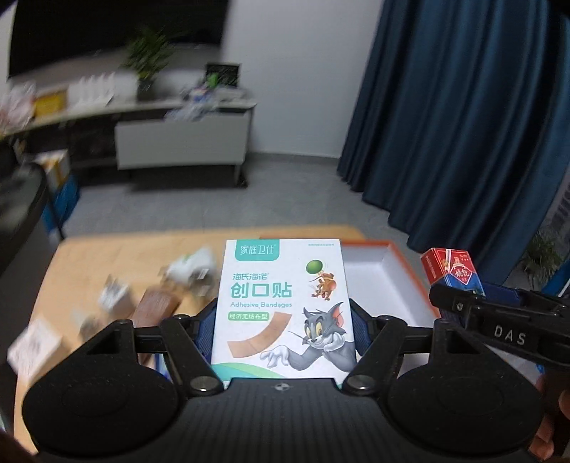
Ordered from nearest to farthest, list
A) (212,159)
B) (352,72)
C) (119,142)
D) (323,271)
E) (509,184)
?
(323,271) → (509,184) → (119,142) → (212,159) → (352,72)

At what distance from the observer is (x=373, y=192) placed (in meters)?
1.473

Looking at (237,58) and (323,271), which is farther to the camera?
(237,58)

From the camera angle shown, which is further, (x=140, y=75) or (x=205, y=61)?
(x=205, y=61)

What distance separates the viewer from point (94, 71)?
936 millimetres

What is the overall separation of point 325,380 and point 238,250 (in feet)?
0.337

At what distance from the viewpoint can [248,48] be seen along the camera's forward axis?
1.193 metres

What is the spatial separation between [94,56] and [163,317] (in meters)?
1.549

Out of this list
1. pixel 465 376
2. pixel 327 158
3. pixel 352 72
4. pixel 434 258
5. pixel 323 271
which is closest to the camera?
pixel 465 376

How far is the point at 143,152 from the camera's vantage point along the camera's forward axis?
1004mm

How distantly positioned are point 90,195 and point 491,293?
58.29 inches

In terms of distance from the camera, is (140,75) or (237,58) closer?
(140,75)

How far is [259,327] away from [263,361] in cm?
1.7

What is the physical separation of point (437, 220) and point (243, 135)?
38.44 inches

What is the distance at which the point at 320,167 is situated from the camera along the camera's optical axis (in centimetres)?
175.6

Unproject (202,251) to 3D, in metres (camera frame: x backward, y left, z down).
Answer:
(-0.317, 0.101, 0.010)

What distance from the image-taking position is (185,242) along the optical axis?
0.392 m

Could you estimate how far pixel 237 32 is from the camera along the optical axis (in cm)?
111.0

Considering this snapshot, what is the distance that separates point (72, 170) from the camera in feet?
3.598

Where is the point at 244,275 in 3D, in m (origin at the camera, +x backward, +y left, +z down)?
(-0.141, 0.021, 0.017)

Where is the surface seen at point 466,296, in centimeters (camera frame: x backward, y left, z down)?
(-13.6, -11.4, 3.3)

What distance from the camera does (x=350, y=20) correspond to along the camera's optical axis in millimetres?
1160

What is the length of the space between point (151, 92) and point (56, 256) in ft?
3.613
